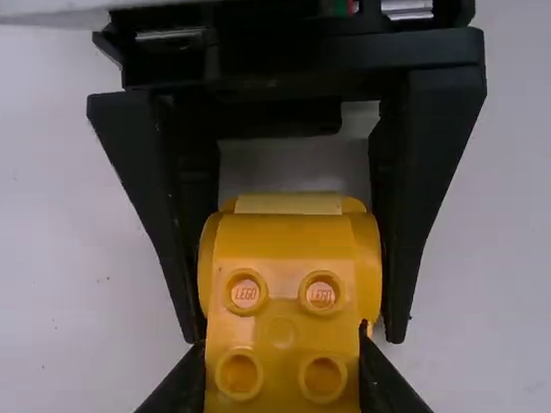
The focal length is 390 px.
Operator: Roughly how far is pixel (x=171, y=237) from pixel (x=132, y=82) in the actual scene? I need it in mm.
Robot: 42 mm
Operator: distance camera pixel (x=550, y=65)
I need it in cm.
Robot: 17 cm
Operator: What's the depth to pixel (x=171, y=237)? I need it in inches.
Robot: 4 in
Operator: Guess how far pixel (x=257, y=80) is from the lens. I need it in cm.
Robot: 9 cm
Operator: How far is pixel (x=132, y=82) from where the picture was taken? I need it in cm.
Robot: 10 cm
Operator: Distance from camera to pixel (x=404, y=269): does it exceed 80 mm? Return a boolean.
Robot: true
